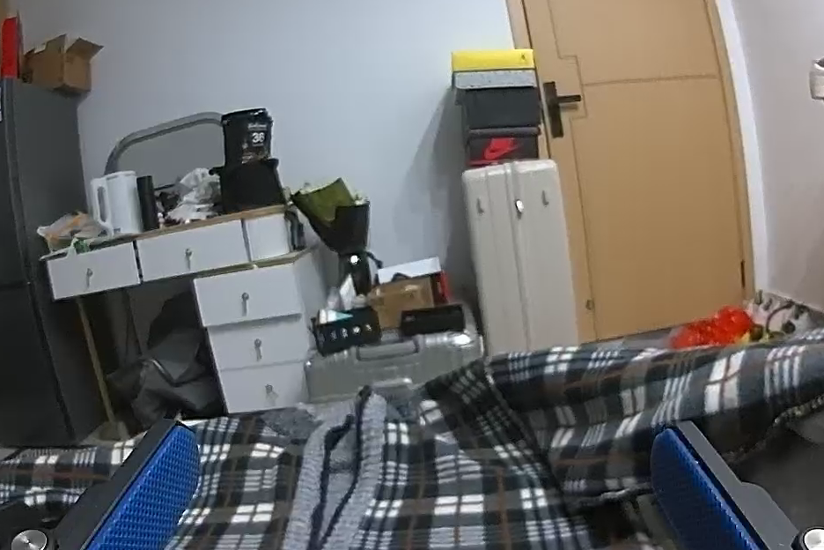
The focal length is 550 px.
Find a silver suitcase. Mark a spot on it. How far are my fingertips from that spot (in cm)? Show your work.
Where the fingertips would meet: at (432, 413), depth: about 12.9 cm
Silver suitcase: at (393, 364), depth: about 128.7 cm
Forward = object depth - fingertip depth = 128.7 - 12.9 = 115.8 cm
Right of the fingertips: about -8.0 cm
Down from the fingertips: about 20.7 cm
Distance = sqrt(forward^2 + right^2 + down^2) = sqrt(115.8^2 + (-8.0)^2 + 20.7^2) = 117.9 cm
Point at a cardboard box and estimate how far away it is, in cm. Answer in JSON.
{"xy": [61, 66], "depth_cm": 167.8}
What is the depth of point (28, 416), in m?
1.556
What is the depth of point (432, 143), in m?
1.849
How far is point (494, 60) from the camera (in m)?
1.465
